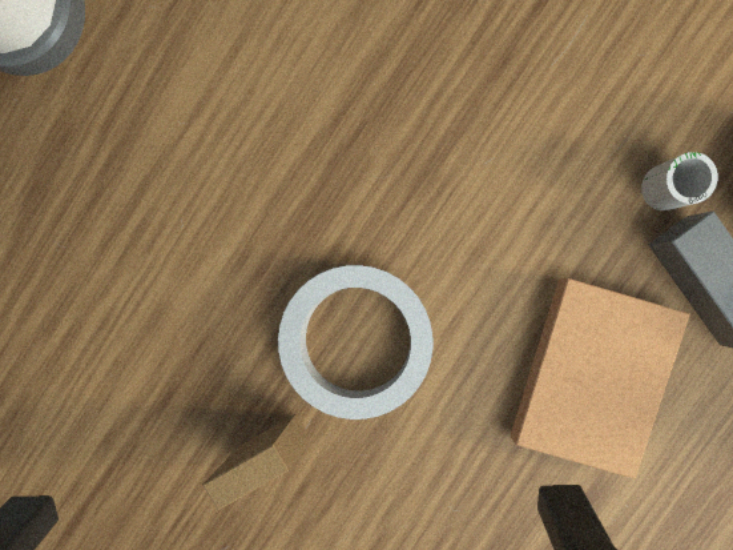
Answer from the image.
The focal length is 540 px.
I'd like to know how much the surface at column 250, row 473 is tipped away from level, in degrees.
approx. 0°
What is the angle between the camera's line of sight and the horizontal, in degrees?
approx. 87°
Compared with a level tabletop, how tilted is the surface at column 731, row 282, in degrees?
approx. 0°
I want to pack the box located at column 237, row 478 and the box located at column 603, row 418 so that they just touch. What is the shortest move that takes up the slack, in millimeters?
approx. 147 mm
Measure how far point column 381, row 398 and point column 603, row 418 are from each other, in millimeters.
approx. 154 mm
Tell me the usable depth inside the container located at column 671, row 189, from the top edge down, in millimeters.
approx. 32 mm
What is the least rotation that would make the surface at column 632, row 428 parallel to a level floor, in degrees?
approx. 0°
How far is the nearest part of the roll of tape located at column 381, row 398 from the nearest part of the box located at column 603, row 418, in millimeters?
approx. 74 mm
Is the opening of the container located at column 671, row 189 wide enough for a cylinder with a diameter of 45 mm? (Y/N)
N
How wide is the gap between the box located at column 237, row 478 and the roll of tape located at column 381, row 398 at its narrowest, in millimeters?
approx. 19 mm
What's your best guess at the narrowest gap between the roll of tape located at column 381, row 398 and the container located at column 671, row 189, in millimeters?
approx. 173 mm
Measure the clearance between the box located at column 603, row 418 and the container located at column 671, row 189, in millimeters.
approx. 65 mm
